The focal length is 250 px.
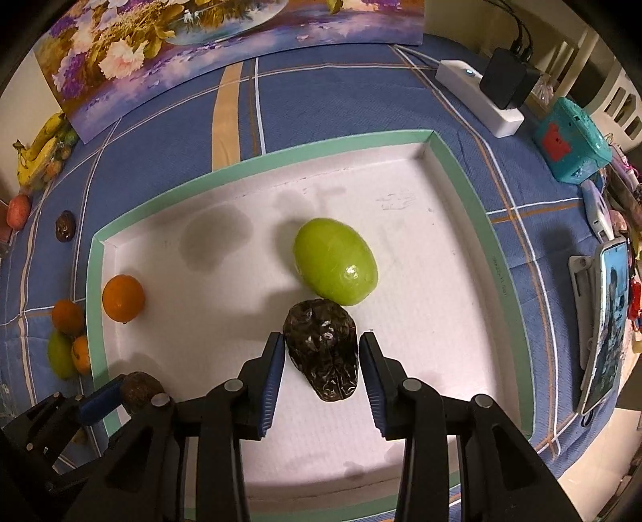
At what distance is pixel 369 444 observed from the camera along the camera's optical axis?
121mm

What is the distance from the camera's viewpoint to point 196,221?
0.531 feet

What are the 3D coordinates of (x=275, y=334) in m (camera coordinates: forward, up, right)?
(0.111, -0.027, -0.021)

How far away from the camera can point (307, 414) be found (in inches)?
5.03

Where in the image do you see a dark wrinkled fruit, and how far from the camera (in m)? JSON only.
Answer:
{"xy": [323, 353], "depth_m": 0.110}

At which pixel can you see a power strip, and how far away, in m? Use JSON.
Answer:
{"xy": [480, 98], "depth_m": 0.164}

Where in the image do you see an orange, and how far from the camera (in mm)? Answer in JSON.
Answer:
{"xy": [122, 298], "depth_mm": 126}

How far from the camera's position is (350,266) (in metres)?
0.114

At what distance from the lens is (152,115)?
0.208m

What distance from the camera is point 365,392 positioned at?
0.425ft

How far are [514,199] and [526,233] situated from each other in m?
0.032

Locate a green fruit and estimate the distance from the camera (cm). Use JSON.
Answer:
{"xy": [335, 261], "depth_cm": 11.4}

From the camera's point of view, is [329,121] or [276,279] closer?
[276,279]

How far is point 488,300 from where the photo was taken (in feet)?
0.437

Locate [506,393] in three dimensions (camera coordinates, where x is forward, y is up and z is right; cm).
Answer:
(11.8, -8.1, 12.7)

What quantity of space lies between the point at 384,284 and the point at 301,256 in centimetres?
5.5

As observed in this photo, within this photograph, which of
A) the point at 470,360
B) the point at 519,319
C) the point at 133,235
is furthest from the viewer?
the point at 133,235

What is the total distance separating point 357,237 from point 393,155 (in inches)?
3.47

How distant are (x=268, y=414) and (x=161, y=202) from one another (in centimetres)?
15.5

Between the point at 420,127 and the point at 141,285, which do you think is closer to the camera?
the point at 141,285

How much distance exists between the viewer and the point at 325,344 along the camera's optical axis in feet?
0.359
